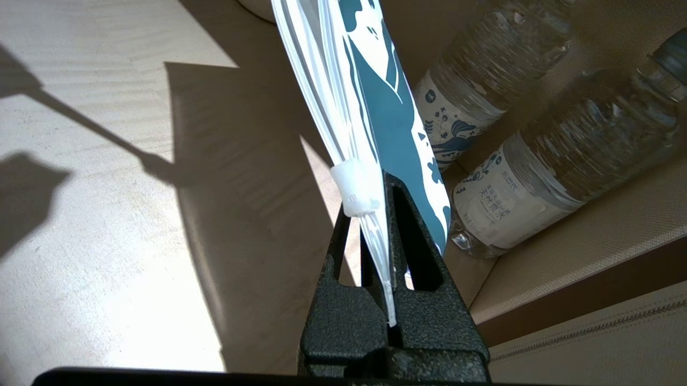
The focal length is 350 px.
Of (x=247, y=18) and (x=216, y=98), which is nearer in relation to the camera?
(x=216, y=98)

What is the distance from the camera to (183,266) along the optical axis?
7.33 inches

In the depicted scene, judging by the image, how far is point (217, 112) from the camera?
0.847 ft

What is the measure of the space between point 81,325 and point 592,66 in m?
0.365

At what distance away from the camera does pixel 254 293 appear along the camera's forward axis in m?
0.195

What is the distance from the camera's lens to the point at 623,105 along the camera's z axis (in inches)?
7.76

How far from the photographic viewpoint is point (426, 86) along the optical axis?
27.1 centimetres

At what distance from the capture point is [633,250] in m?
0.158

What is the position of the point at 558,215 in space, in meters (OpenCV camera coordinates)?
(0.153, 0.017, 0.242)

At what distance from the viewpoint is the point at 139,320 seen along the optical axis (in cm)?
16.3

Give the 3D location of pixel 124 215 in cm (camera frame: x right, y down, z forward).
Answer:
(-12.0, 1.3, 18.7)

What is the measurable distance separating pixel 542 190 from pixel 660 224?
7.8cm

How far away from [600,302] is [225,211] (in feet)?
0.700

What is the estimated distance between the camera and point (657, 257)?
0.490 feet

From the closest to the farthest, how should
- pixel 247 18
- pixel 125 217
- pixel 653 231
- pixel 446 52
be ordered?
1. pixel 653 231
2. pixel 125 217
3. pixel 446 52
4. pixel 247 18

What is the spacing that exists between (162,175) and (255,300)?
0.314ft

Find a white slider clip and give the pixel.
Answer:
[353, 185]

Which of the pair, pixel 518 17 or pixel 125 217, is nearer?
pixel 125 217
